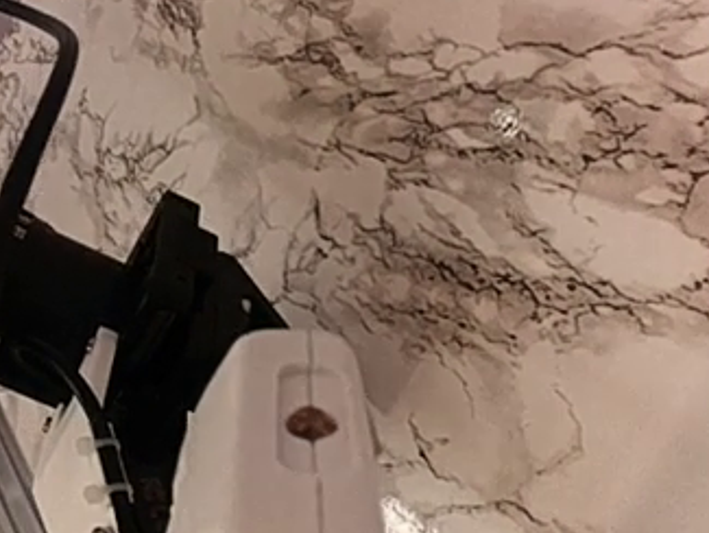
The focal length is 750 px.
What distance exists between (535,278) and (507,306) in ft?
0.05

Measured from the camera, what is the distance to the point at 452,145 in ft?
0.97

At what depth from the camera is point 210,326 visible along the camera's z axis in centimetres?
23.1

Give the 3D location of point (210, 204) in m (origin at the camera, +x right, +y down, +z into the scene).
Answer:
(-0.075, -0.032, 0.387)

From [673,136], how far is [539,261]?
0.06m

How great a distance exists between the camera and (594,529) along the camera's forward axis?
225 mm

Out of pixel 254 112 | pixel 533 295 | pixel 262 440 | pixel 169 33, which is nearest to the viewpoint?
pixel 262 440

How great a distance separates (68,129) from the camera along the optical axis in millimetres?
522

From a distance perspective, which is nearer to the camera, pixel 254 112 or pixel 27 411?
pixel 254 112

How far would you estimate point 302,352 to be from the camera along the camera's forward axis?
3.39 inches

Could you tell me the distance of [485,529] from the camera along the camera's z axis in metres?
0.25

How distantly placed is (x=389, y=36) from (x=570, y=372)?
0.17 metres

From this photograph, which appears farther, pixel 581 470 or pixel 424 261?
pixel 424 261

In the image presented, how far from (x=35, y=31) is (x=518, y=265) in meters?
0.54

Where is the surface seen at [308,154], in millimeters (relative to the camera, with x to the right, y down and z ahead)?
(-21, -52, 349)

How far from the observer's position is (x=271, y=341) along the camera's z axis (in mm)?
88

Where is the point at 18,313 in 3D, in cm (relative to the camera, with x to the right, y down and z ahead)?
(-10.1, 1.6, 21.1)

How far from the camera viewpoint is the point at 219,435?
76 mm

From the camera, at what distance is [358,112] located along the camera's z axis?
0.33 meters

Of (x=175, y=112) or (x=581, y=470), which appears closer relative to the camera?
(x=581, y=470)

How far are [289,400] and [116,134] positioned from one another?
1.413ft

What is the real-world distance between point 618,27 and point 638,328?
0.356 feet

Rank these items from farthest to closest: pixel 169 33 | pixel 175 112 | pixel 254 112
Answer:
pixel 169 33 > pixel 175 112 > pixel 254 112
